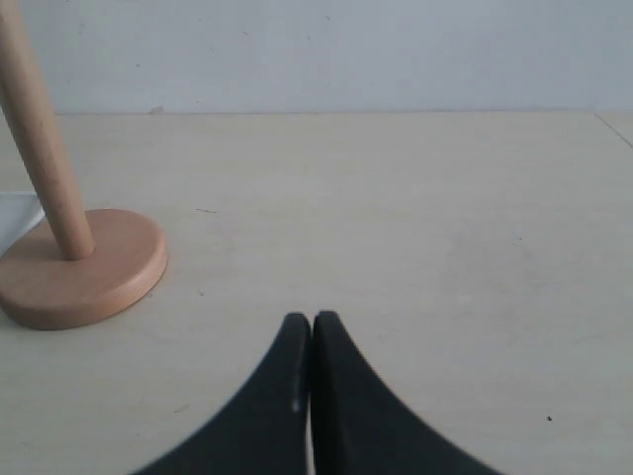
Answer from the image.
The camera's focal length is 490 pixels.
Q1. Which of these is closer to the viewer: the surface at x=500, y=44 or the surface at x=355, y=323?
A1. surface at x=355, y=323

Q2. So how far away from us is the surface at x=275, y=319 in this picture? I need it in cm. Number only.
A2. 36.2

Q3. Estimate how far from the lens the surface at x=75, y=140 is. I need it in cm. Number only.
A3. 62.0

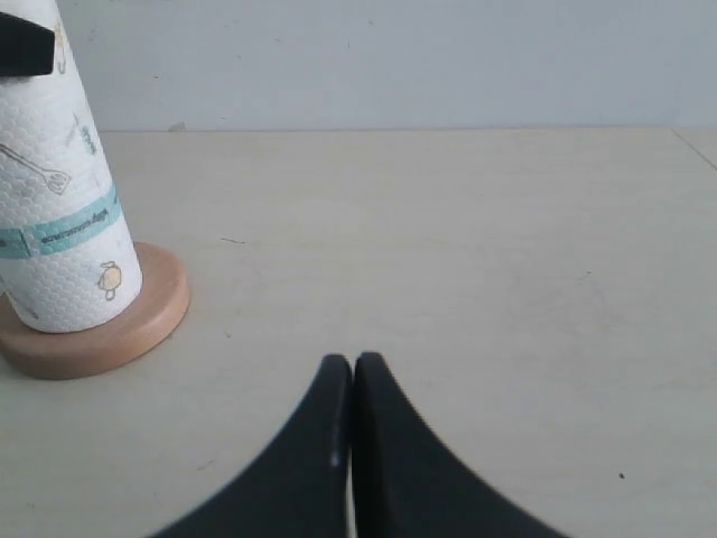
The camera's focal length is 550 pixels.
Q4. Which of these is closer to the viewer: the surface at x=249, y=144 or the surface at x=92, y=372?
A4. surface at x=92, y=372

Q5. So how far away from us is the surface at x=676, y=239 in this picture? I need it in cm. Number only.
A5. 47.9

Q6. Estimate how far from the lens the surface at x=509, y=36 is. I need it in cm. Number only.
A6. 61.3

